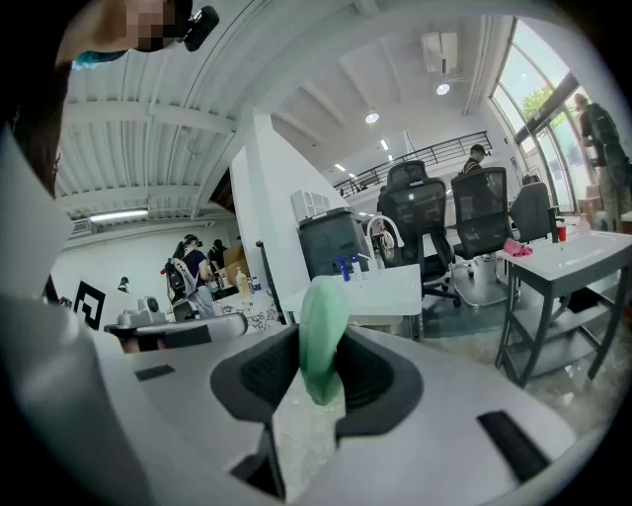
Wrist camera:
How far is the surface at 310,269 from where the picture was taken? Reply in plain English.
The surface at 310,269 is at a depth of 1.40 m.
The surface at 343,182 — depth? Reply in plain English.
The camera sees the surface at 343,182 at a depth of 6.38 m.
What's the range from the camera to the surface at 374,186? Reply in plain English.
From the viewpoint of this photo, the surface at 374,186 is 5.57 m away.
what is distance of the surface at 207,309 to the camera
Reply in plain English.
In camera coordinates, the surface at 207,309 has a depth of 1.27 m.
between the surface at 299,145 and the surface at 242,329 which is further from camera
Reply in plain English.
Comparing the surface at 242,329 and the surface at 299,145, the more distant object is the surface at 299,145.
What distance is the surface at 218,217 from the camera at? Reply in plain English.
The camera depth at the surface at 218,217 is 3.58 m.
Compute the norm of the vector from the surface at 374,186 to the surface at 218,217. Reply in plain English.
Between the surface at 374,186 and the surface at 218,217, the distance is 5.67 m.
